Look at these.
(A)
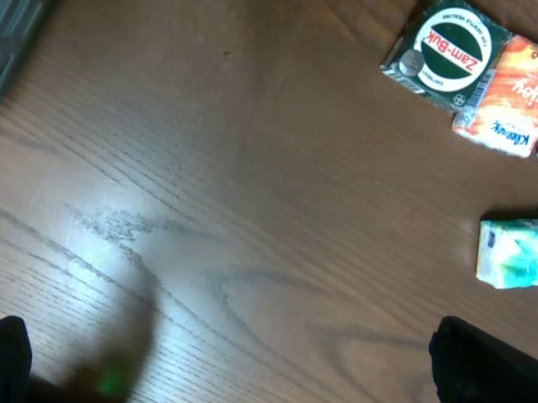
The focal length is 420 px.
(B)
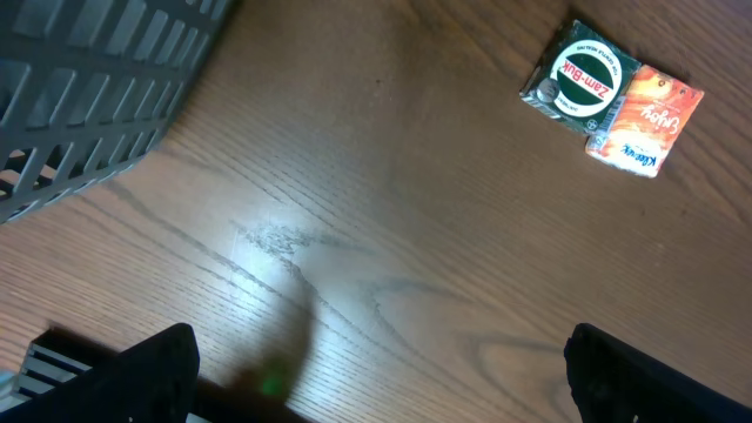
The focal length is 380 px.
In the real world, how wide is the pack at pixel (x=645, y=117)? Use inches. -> Just about 1.9 inches.
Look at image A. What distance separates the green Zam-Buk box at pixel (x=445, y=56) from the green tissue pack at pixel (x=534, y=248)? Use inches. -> Close to 6.5 inches.
